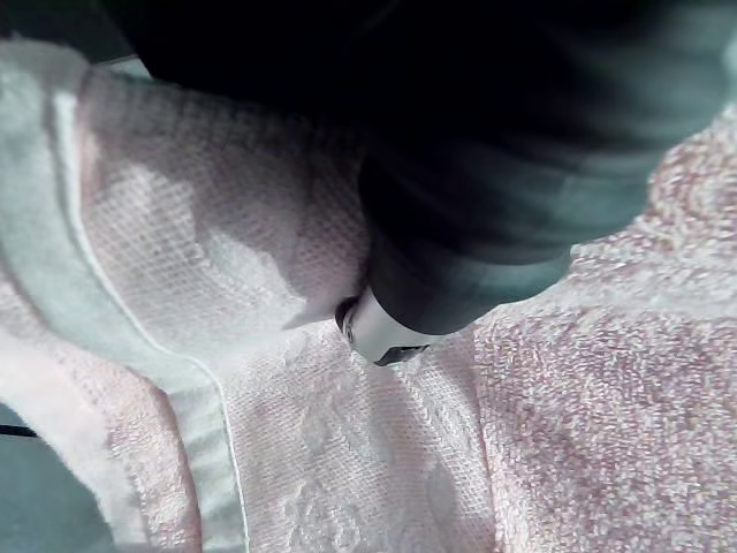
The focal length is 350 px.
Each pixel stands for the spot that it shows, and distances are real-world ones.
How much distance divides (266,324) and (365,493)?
2.82 inches

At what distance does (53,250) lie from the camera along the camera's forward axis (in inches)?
3.58

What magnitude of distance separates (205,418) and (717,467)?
0.16 m

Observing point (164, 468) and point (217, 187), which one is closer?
point (217, 187)

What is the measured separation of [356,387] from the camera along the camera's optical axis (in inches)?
4.81

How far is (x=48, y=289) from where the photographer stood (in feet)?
0.31

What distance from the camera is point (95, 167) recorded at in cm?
8.5

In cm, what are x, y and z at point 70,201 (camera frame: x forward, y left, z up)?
(8.7, 7.8, 2.2)

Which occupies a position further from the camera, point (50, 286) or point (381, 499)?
point (381, 499)

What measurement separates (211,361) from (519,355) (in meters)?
0.10

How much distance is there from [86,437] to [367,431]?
104 mm

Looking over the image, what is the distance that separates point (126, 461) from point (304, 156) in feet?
0.43

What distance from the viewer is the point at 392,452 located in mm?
121

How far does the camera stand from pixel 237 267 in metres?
0.09

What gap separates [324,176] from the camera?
85mm

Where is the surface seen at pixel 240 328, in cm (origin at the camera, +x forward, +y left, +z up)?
(10.8, 4.3, -1.3)

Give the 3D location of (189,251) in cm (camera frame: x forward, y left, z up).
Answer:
(9.0, 4.9, 0.9)

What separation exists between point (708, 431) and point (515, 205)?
0.310 feet

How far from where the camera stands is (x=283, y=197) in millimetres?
87

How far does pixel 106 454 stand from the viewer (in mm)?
127

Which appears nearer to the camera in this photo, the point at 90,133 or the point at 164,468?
the point at 90,133
